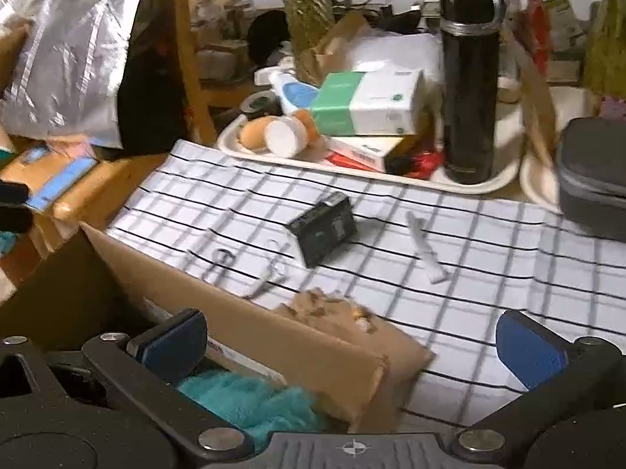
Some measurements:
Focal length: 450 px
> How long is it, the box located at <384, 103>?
14.0 cm
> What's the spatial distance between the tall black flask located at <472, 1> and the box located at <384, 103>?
17.4 cm
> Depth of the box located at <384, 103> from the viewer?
51.8 cm
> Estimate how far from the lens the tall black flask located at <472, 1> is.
38.0 cm
